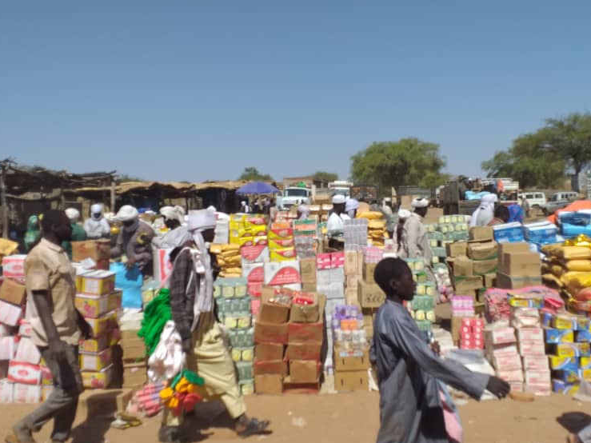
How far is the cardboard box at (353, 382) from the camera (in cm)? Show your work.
Edge pixels: (333, 382), (368, 380)
Actual size ≈ 35.1 cm
Apparent size = sqrt((368 - 333)^2 + (382 - 380)^2) = 35 px
Focal length ≈ 540 px
Depth = focal length * actual size / apparent size = 540 * 35.1 / 35 = 541.5 cm
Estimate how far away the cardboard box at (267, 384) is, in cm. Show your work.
Edge pixels: (253, 384), (283, 384)
Actual size ≈ 29.7 cm
Apparent size = 283 - 253 = 30 px
Depth = focal length * actual size / apparent size = 540 * 29.7 / 30 = 534.6 cm
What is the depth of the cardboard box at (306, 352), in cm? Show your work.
Edge pixels: (286, 350), (321, 351)
Actual size ≈ 35.6 cm
Apparent size = sqrt((321 - 286)^2 + (351 - 350)^2) = 35 px
Depth = focal length * actual size / apparent size = 540 * 35.6 / 35 = 549.3 cm
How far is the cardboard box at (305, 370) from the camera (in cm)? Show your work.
Edge pixels: (288, 372), (322, 372)
Actual size ≈ 33.5 cm
Apparent size = 322 - 288 = 34 px
Depth = focal length * actual size / apparent size = 540 * 33.5 / 34 = 532.1 cm
